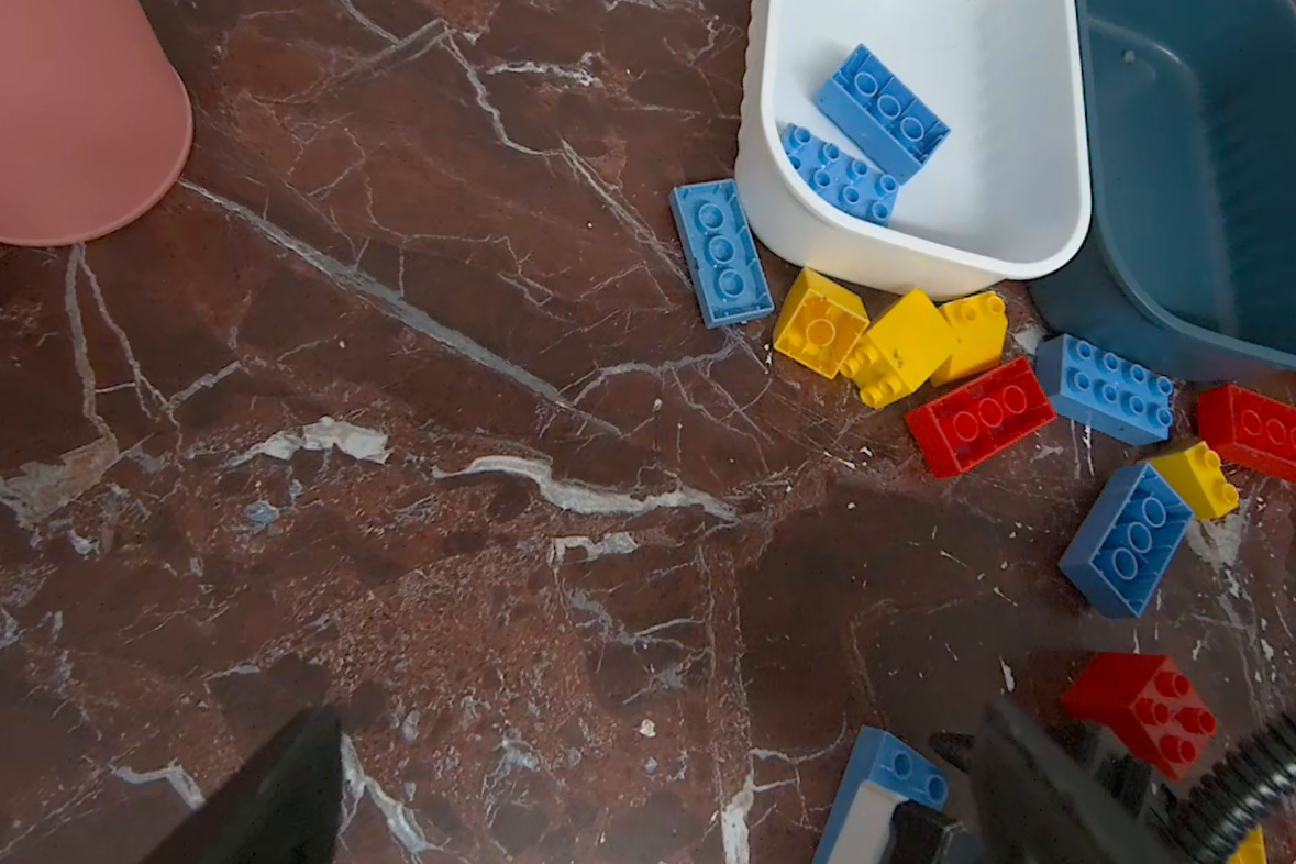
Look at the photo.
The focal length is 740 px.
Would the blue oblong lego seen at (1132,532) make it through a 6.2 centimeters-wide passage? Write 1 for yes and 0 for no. 1
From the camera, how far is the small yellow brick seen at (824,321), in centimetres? 33.1 centimeters
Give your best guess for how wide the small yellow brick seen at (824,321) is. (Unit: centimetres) 3.8 centimeters
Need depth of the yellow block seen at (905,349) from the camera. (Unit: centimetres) 33.0 centimeters
